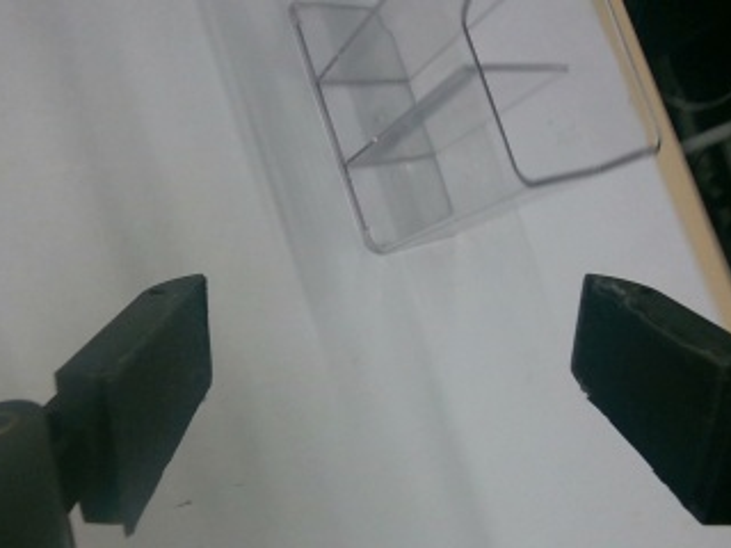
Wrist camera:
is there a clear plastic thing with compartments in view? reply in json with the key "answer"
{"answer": "yes"}

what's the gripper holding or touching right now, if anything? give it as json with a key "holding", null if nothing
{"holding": null}

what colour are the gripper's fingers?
black or very dark

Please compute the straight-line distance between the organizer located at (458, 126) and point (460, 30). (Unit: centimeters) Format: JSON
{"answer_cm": 2.9}

